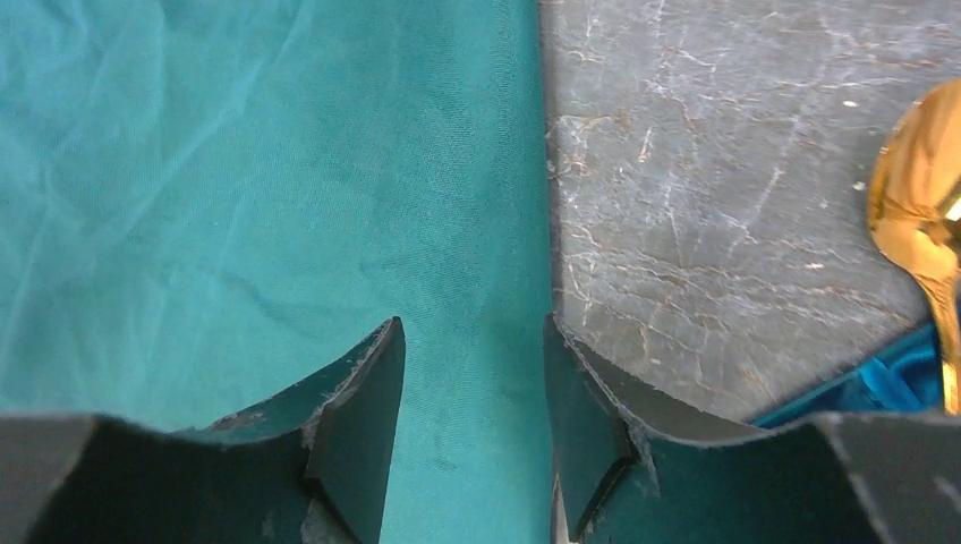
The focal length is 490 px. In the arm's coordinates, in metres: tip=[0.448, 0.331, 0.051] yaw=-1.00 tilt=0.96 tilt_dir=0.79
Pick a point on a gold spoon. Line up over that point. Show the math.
Gold spoon: at (916, 181)
Spot straight below the gripper: (504, 321)
Offset right in the picture ≈ 0.121 m
Offset up in the picture ≈ 0.041 m
Picture right, in the arm's axes = (cos(yaw), sin(yaw)) = (cos(-1.00), sin(-1.00)) = (0.540, -0.841)
Picture up, in the arm's axes = (-sin(yaw), cos(yaw)) = (0.841, 0.540)
Move = offset right * picture right + offset up * picture up = 0.121 * (0.540, -0.841) + 0.041 * (0.841, 0.540) = (0.100, -0.080) m
Goal = tip + move = (0.448, 0.331) + (0.100, -0.080) = (0.548, 0.251) m
Length of the move = sqrt(0.100^2 + (-0.080)^2) = 0.128 m
Lined up before moving (within 0.02 m)? 0.128 >= 0.02, so no
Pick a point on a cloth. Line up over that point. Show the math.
Cloth: at (274, 178)
Spot straight below the gripper: (504, 321)
Offset right in the picture ≈ -0.106 m
Offset up in the picture ≈ 0.062 m
Picture right, in the arm's axes = (cos(yaw), sin(yaw)) = (cos(-1.00), sin(-1.00)) = (0.540, -0.841)
Picture up, in the arm's axes = (-sin(yaw), cos(yaw)) = (0.841, 0.540)
Move = offset right * picture right + offset up * picture up = -0.106 * (0.540, -0.841) + 0.062 * (0.841, 0.540) = (-0.005, 0.123) m
Goal = tip + move = (0.448, 0.331) + (-0.005, 0.123) = (0.443, 0.454) m
Length of the move = sqrt((-0.005)^2 + 0.123^2) = 0.123 m
Lined up before moving (within 0.02 m)? 0.123 >= 0.02, so no
